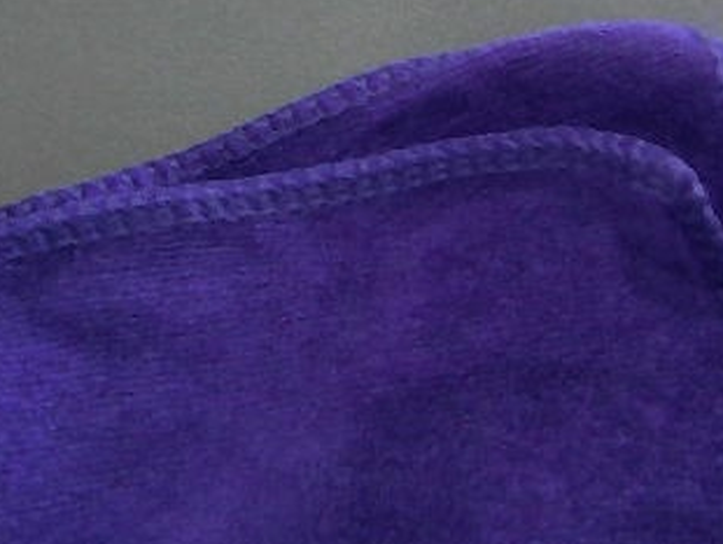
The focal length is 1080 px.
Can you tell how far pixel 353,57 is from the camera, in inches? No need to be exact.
around 7 in
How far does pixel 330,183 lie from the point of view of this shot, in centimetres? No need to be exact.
around 16 cm
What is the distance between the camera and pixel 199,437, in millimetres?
around 167 mm
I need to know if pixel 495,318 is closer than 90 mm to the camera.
no
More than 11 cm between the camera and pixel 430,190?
yes
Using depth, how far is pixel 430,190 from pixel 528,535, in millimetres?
around 53 mm
